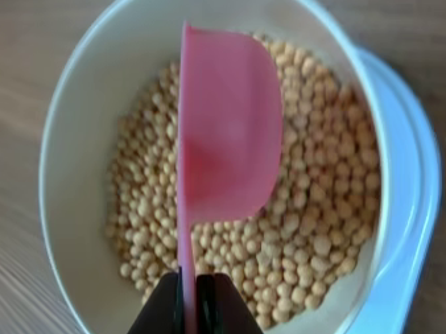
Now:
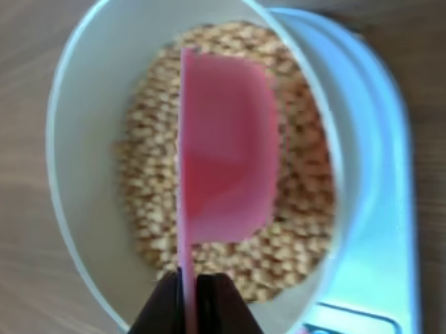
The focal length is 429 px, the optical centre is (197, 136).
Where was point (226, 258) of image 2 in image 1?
hidden
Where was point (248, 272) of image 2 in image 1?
hidden
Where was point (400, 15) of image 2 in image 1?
out of view
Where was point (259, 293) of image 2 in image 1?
hidden
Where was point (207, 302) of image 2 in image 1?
on the gripper
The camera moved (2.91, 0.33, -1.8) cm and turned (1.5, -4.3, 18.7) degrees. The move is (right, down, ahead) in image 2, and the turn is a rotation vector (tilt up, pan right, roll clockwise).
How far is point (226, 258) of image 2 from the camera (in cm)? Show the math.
In image 1: hidden, so can't triangulate
Estimated depth ≈ 21.3 cm
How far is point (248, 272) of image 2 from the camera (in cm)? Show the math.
In image 1: hidden, so can't triangulate
Estimated depth ≈ 20.5 cm
